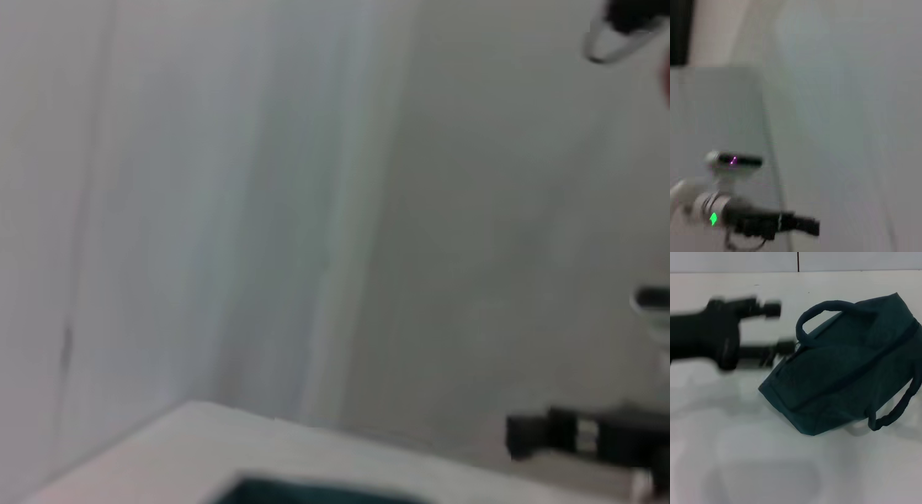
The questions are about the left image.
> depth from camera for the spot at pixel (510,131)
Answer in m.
Roughly 1.38 m.
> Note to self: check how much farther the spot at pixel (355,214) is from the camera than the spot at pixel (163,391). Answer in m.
Roughly 0.46 m.
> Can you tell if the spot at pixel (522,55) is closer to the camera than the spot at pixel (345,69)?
No.
